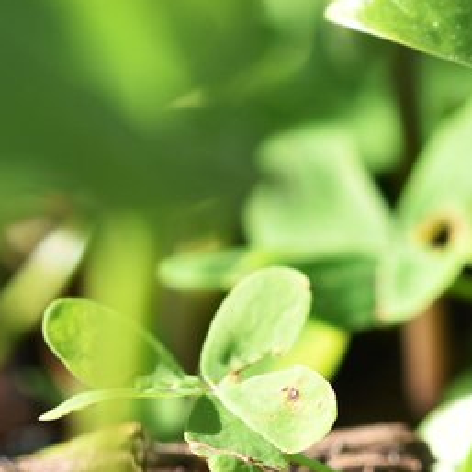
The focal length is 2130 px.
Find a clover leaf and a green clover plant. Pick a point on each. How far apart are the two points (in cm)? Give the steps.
Clover leaf: at (224, 384), depth ≈ 19.0 cm
Green clover plant: at (366, 228), depth ≈ 25.8 cm
Difference across the image ≈ 2.0 cm
Depth difference = 25.8 - 19.0 = 6.8 cm
Total distance = √(difference across the image² + depth difference²) = √(2.0² + 6.8²) = 7.1 cm
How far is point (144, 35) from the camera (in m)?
0.142
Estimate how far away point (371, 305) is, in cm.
24.4
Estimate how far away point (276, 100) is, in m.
0.297
